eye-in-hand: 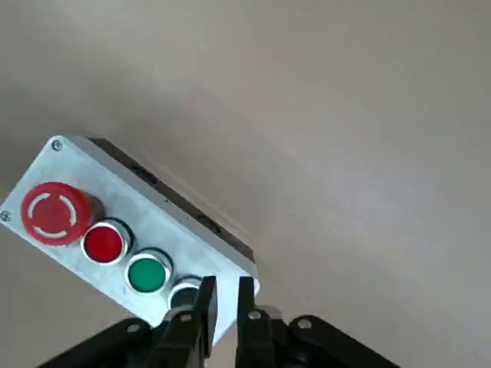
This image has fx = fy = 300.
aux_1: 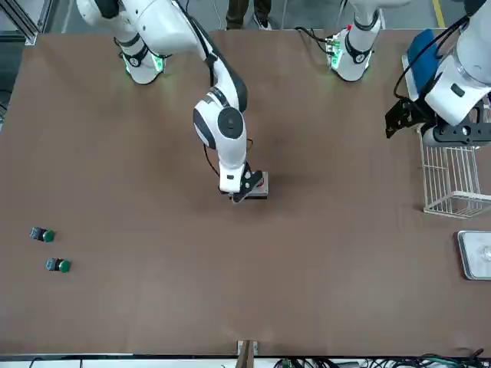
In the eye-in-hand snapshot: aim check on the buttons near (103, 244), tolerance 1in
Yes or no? No
